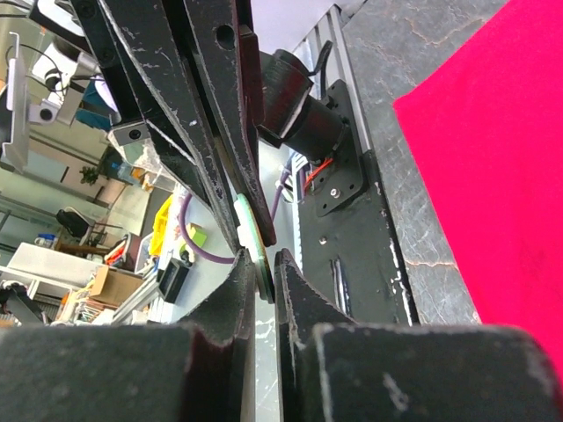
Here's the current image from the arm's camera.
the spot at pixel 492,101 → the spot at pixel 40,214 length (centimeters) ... 576
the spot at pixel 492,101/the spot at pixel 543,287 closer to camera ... spot at pixel 543,287
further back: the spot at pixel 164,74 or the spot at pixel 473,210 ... spot at pixel 473,210
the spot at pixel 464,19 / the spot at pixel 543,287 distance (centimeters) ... 28
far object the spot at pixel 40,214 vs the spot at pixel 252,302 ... spot at pixel 40,214
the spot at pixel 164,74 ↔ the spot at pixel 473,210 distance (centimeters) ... 24
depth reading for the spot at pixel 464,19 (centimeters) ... 38
